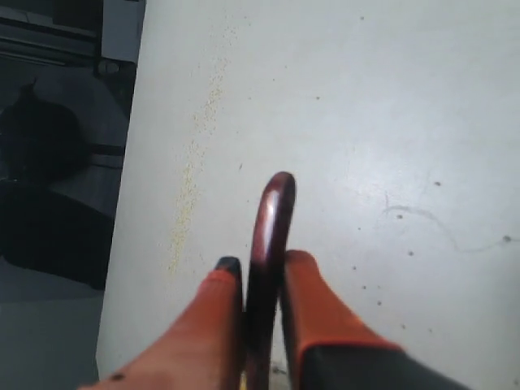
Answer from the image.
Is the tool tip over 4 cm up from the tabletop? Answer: Yes.
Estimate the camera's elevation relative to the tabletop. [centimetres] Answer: 12.7
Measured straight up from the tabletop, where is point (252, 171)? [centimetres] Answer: 0.0
